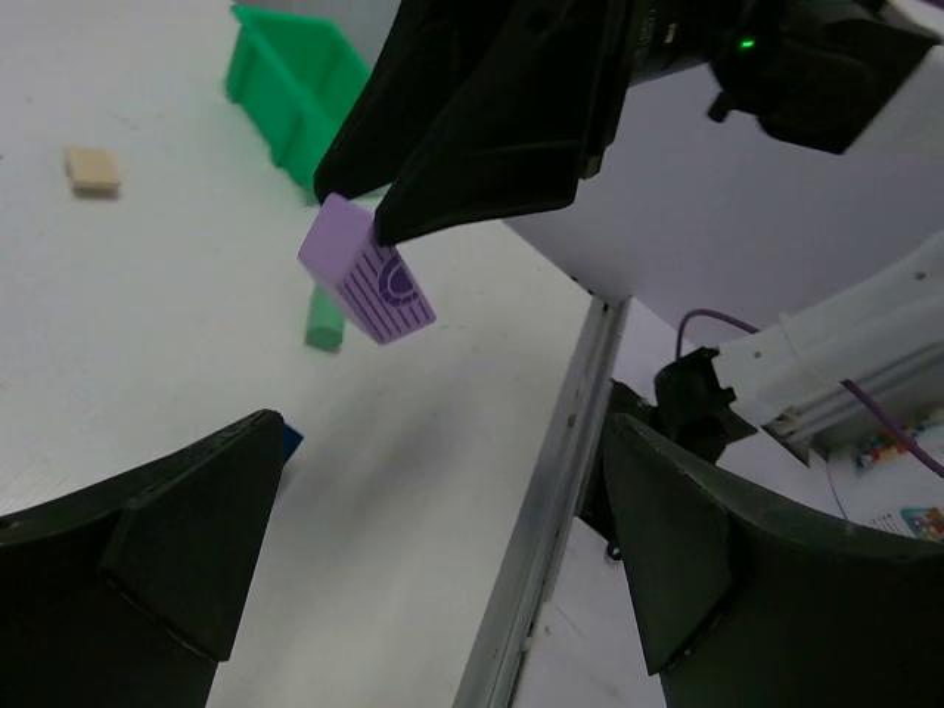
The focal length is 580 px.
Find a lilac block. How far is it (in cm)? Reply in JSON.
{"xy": [369, 280], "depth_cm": 20.1}
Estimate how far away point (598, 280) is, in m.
0.818
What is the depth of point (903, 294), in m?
0.409
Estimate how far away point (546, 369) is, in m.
0.625
